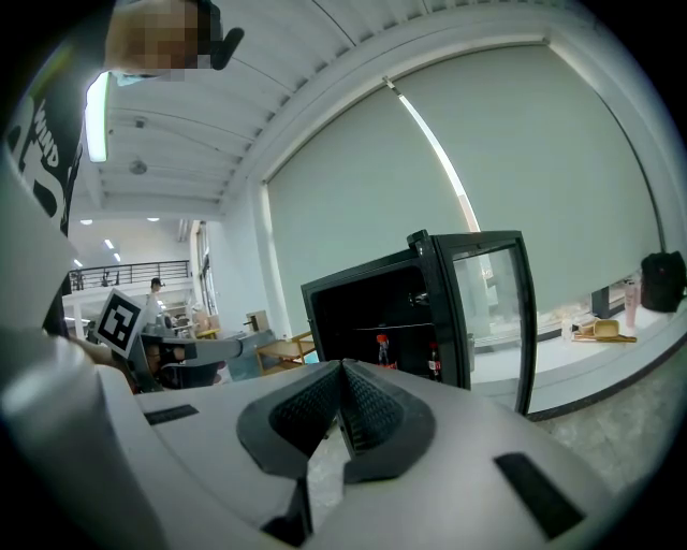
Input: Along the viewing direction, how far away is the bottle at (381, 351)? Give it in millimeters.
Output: 455
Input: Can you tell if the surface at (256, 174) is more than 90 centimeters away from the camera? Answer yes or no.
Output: Yes.
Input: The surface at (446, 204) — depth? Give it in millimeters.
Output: 852
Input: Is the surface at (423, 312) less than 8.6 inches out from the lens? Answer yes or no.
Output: No.
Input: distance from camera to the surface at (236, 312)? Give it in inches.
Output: 87.7
